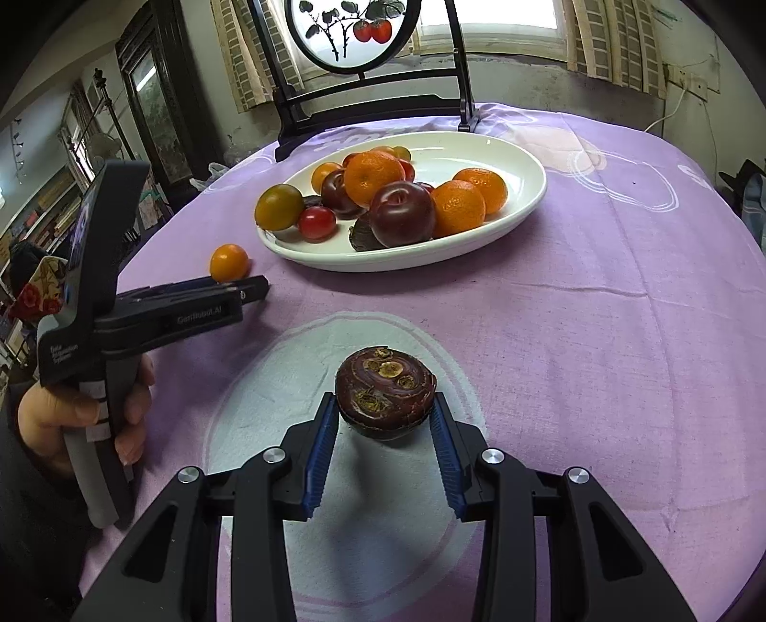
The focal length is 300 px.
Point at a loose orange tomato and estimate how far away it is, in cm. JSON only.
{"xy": [228, 263], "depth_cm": 21.9}
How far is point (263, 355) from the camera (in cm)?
17.8
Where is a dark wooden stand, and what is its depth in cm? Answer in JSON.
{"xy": [374, 102], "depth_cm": 40.2}
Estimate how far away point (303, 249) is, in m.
0.226
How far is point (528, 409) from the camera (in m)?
0.123
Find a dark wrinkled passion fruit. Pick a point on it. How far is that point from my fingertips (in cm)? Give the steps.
Where the fingertips would meet: pixel (387, 407), depth ≈ 12.9 cm
Dark wrinkled passion fruit: pixel (386, 391), depth ≈ 10.9 cm
Ahead = object depth − fingertip depth = 10.9 − 12.9 = -2.0 cm
Right of the fingertips ≈ 0.0 cm
Down from the fingertips ≈ -1.2 cm
Straight-line distance = √(ahead² + right² + down²) = √((-2.0)² + 0.0² + (-1.2)²) = 2.3 cm
